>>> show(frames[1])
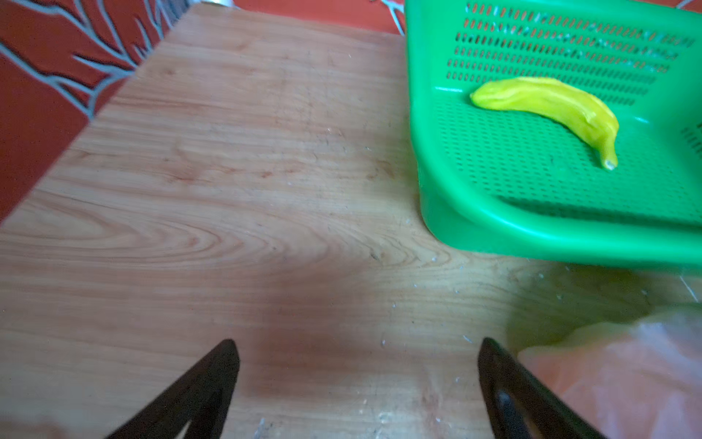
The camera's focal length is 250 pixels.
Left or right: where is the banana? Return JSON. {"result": "right"}
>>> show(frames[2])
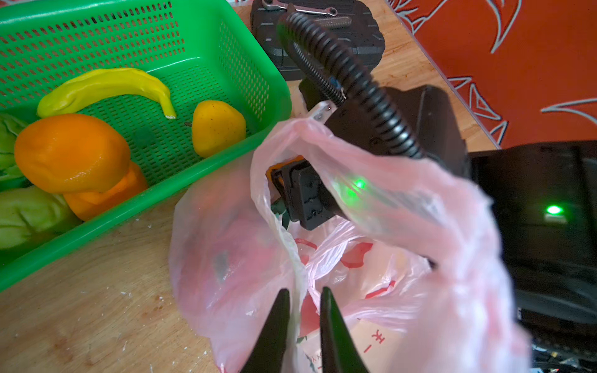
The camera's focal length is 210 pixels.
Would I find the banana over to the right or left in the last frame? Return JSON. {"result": "left"}
